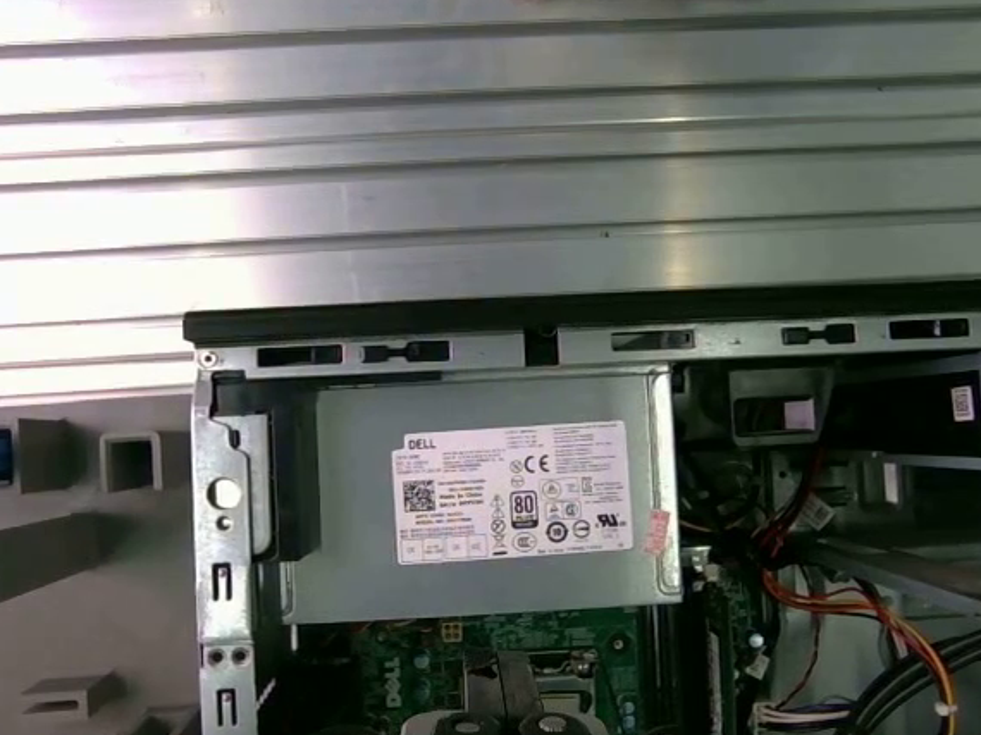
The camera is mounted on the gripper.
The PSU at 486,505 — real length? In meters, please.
approx. 0.117 metres

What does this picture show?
An opened computer case lies beside a ridged metal surface, with a labelled power supply, a green circuit board and bundles of cables inside, and part of a gripper at the bottom edge.

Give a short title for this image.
Inside an opened desktop computer

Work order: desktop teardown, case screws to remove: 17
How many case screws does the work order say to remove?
The work order says to remove 17 case screws.

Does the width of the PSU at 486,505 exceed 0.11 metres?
nope

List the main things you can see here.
Power supply, green circuit board, cables, metal case frame, ridged metal surface

